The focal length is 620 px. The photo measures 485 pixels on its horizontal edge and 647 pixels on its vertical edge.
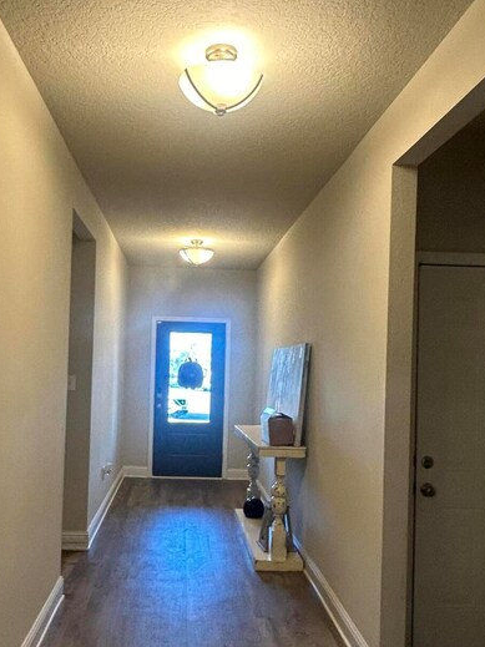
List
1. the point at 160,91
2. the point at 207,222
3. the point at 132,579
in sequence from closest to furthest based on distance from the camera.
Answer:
the point at 160,91
the point at 132,579
the point at 207,222

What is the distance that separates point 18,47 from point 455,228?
7.07 ft

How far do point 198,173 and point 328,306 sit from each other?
3.77 ft

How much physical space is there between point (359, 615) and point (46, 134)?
2742 millimetres

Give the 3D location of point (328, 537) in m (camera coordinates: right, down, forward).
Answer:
(0.51, 1.29, 3.67)

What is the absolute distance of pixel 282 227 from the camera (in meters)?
5.29

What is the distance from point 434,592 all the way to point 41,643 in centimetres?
194

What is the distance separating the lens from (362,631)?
2898mm

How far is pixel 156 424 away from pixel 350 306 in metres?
4.63

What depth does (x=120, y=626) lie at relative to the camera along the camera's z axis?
10.2 ft

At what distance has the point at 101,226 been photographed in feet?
15.9

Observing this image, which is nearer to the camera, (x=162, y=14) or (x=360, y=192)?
(x=162, y=14)

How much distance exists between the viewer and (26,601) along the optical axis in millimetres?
2651

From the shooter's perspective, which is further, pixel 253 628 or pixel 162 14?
pixel 253 628

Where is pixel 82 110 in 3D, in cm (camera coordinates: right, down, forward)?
(-75, -100, 292)

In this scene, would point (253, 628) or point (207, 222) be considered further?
point (207, 222)

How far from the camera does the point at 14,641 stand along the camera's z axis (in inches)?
96.5

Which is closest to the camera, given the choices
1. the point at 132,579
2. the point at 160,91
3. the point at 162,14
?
the point at 162,14

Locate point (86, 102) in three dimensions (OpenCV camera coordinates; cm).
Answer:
(-71, -100, 284)

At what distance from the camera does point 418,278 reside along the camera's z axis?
3125 mm

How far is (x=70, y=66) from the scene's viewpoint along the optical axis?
2505mm

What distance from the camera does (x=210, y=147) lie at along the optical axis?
11.2ft

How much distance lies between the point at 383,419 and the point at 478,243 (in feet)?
3.51
